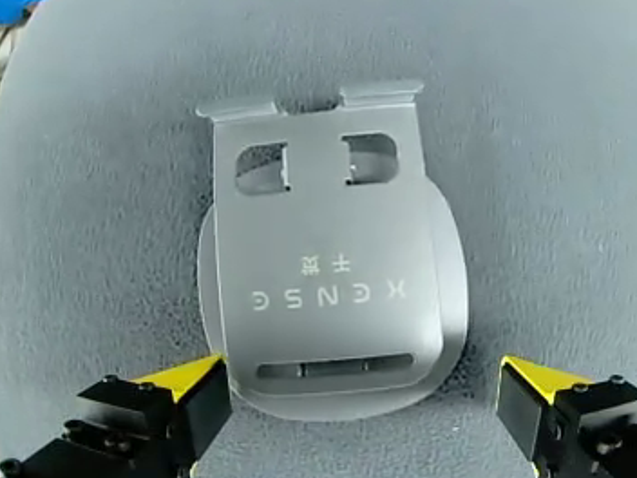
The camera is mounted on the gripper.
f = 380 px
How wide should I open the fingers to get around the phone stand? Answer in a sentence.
It measures about 8.2 cm.
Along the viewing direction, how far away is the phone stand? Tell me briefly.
9.8 cm, roughly.
